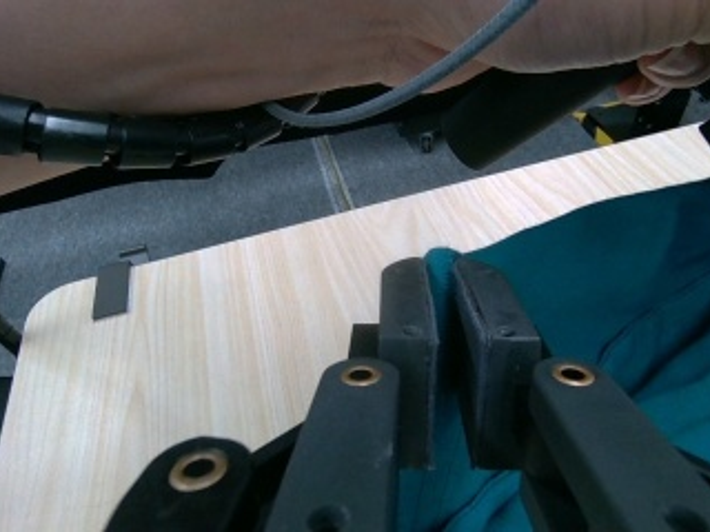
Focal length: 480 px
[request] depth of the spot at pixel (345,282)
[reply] 30.8cm.
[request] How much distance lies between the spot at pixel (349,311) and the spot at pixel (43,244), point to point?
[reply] 129.6cm.
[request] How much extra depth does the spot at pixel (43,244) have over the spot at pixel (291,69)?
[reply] 119.9cm.
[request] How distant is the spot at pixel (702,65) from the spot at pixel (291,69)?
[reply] 10.1cm.
